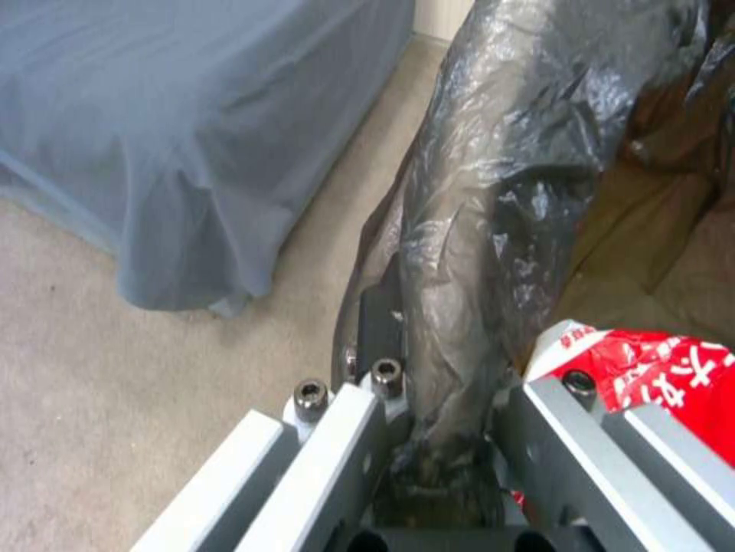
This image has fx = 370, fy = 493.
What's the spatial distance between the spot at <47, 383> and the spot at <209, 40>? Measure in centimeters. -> 43.1
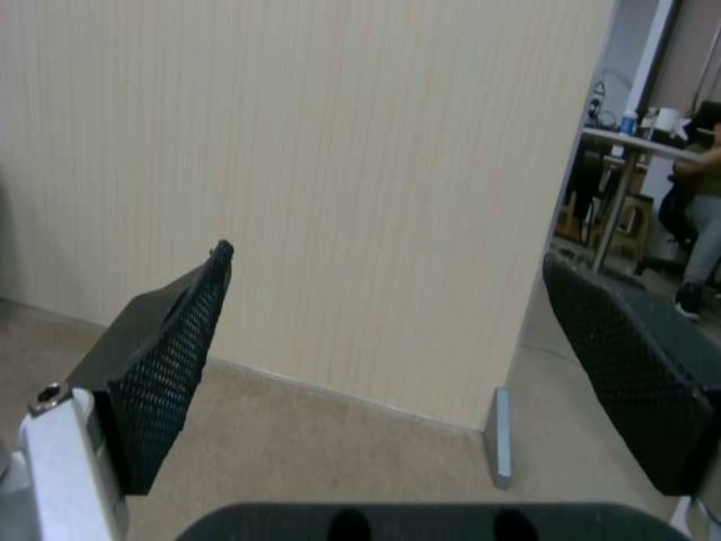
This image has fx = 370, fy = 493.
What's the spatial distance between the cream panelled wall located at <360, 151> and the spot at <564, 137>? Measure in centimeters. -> 41.9
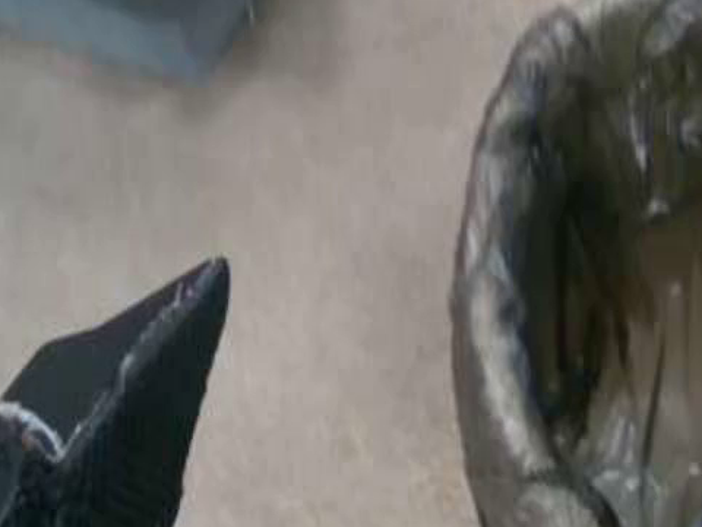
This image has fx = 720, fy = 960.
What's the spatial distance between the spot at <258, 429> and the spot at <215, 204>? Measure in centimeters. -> 17.2
